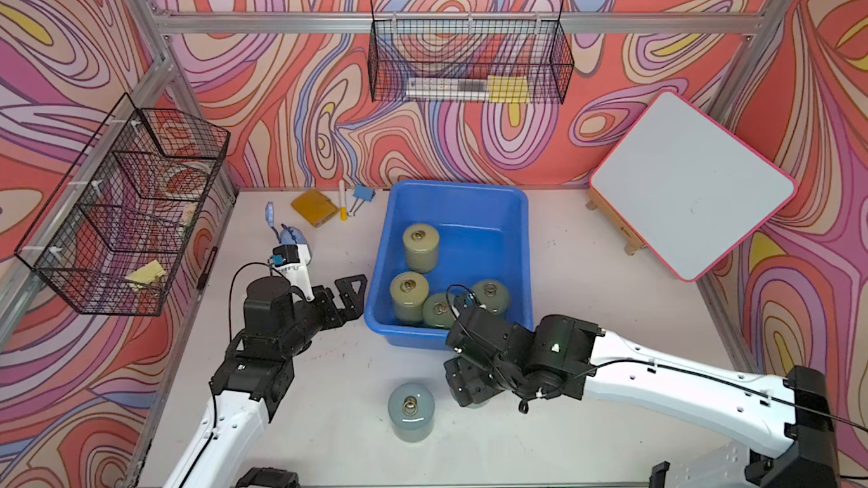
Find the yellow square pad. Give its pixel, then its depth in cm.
(314, 206), 118.0 cm
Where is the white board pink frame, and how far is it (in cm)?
(692, 199), 97.8 cm
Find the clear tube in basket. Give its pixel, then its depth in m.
(449, 89), 0.836 m
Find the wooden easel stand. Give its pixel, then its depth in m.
(597, 199), 1.132 m
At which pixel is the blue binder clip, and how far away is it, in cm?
(361, 194), 120.9 cm
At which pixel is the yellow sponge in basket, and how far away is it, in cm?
(153, 270), 72.7 cm
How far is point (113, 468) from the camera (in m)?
0.812
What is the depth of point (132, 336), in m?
0.872
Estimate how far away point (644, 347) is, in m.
0.483
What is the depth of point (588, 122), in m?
1.118
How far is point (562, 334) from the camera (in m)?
0.505
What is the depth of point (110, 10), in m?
0.814
